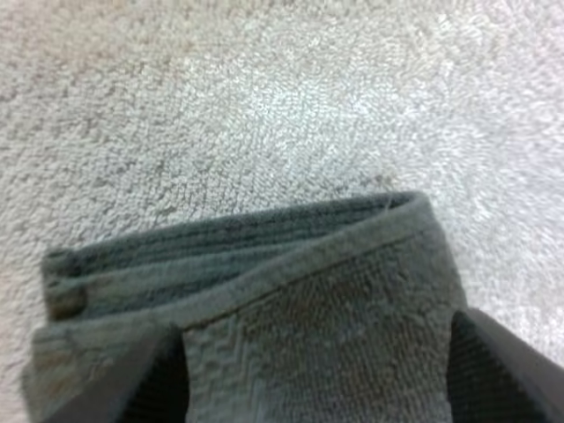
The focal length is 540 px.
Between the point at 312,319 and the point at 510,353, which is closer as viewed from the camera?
the point at 510,353

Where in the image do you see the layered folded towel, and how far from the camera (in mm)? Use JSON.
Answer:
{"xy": [291, 292], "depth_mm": 139}

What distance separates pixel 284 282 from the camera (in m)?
0.140

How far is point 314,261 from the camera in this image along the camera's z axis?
0.465 ft

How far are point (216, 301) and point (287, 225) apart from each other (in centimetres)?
3.0

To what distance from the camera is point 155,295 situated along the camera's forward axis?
142 mm

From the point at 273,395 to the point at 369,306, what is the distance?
0.108 ft

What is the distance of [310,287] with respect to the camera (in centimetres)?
14.0

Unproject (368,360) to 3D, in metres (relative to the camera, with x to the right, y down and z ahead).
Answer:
(0.019, 0.036, 0.137)

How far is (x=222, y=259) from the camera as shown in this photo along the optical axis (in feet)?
0.481

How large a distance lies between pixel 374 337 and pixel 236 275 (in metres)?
0.040

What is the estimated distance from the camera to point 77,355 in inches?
5.38

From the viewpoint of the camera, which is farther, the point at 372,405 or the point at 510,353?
the point at 372,405

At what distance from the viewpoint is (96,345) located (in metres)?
0.136

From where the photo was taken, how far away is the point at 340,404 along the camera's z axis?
0.136m

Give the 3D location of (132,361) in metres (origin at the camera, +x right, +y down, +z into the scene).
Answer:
(-0.026, 0.023, 0.087)
